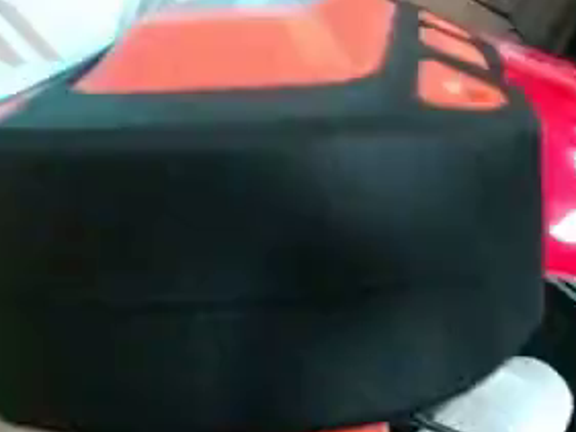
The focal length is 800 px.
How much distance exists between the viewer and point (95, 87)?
0.086 metres

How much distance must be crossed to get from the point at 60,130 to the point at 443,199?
0.111ft

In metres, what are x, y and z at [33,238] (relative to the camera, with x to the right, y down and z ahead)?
(-0.022, 0.002, 0.070)

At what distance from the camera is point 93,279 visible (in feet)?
0.227

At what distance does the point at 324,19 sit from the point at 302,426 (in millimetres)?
53

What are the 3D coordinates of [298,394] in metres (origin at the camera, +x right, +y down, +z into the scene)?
(0.001, 0.016, 0.070)

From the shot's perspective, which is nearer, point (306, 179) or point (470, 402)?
point (306, 179)

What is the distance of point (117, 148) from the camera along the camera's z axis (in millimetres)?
67

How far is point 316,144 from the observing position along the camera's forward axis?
2.62 inches

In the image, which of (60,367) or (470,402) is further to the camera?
(470,402)

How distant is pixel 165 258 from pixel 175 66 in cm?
3.0

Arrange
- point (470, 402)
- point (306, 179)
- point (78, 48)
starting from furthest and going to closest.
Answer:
point (470, 402), point (78, 48), point (306, 179)

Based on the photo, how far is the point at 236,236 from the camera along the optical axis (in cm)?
6.7

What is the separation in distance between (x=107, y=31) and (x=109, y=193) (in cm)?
33.7

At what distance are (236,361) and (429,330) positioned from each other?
1.8 centimetres

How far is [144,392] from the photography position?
0.231 feet

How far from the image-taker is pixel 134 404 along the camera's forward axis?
0.071 metres

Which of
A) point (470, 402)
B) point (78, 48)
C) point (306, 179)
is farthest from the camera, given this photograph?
point (470, 402)

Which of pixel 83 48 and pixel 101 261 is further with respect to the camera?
pixel 83 48

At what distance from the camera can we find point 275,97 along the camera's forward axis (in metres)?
0.077

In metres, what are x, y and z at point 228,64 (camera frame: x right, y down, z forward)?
(-0.006, -0.017, 0.089)

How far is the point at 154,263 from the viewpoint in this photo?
0.068 m

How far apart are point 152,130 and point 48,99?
1.9 centimetres
